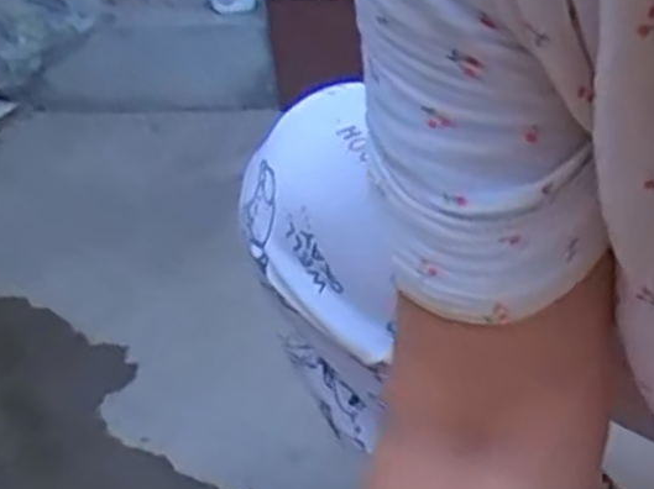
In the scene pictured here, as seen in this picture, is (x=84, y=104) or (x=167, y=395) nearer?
(x=167, y=395)

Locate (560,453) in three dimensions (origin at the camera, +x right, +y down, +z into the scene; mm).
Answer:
(83, 75, 323)

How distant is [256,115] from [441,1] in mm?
1370

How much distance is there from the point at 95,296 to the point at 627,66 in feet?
3.399

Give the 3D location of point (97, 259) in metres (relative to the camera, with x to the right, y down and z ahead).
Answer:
(-0.317, 0.021, 1.268)

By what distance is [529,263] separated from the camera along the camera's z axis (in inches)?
11.17

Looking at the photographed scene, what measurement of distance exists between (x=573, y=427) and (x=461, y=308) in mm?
70

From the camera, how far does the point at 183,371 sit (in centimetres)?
102.2

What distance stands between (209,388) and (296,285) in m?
0.574

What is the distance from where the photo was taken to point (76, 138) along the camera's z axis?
5.383 feet

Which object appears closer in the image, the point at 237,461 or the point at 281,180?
the point at 281,180

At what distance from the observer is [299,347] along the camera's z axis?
0.485 meters

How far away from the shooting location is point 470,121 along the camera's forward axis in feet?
0.866

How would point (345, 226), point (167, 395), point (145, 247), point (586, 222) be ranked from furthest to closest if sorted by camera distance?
1. point (145, 247)
2. point (167, 395)
3. point (345, 226)
4. point (586, 222)

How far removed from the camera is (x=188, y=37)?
5.565 ft

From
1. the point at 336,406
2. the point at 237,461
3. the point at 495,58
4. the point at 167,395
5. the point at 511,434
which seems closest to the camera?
the point at 495,58

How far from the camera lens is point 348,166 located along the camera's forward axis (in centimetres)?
42.1

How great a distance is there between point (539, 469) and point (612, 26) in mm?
169

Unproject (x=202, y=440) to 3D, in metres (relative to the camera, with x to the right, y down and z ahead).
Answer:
(-0.123, 0.193, 0.912)

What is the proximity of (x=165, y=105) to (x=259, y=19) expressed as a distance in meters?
0.233

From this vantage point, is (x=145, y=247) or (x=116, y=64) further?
(x=116, y=64)

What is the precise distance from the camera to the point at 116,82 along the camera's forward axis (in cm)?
167.7

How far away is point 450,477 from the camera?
1.084 ft
